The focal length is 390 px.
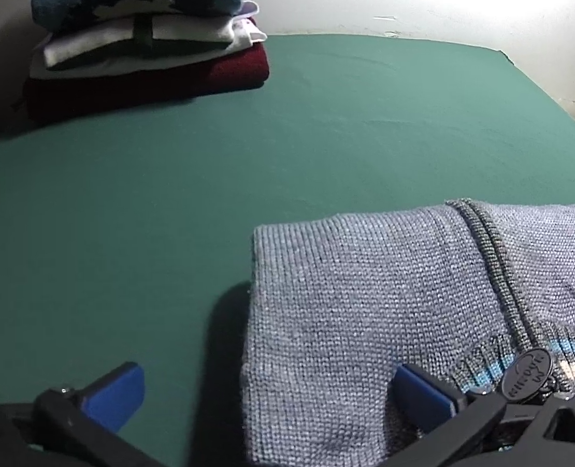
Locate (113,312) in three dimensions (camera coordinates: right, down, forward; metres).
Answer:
(-0.105, 0.046, 0.211)

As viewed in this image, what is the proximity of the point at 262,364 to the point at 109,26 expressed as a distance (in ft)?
1.162

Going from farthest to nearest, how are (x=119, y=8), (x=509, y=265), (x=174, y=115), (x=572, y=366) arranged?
(x=174, y=115) → (x=119, y=8) → (x=509, y=265) → (x=572, y=366)

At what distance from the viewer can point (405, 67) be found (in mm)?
484

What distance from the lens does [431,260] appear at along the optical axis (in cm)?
17.3

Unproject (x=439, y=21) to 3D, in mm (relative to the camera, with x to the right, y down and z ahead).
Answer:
(271, -387, 578)

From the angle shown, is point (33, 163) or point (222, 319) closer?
point (222, 319)

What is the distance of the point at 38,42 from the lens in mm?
472

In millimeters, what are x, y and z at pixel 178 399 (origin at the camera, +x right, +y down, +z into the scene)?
(-55, 84, 176)

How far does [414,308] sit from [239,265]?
0.384ft

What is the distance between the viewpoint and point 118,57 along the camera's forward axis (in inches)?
13.36

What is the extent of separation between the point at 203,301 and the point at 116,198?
0.415ft

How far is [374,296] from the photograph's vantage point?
0.159m

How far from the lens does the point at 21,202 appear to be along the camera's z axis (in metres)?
0.280

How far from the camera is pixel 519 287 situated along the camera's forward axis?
6.37 inches

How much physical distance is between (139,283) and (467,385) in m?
0.193

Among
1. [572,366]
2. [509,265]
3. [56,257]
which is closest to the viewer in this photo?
[572,366]

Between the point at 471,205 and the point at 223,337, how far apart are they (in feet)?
0.507

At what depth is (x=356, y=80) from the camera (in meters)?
0.436

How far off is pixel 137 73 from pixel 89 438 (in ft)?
1.280

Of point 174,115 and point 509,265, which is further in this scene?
point 174,115

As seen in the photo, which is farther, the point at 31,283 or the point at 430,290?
the point at 31,283

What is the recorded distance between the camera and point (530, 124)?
403 millimetres
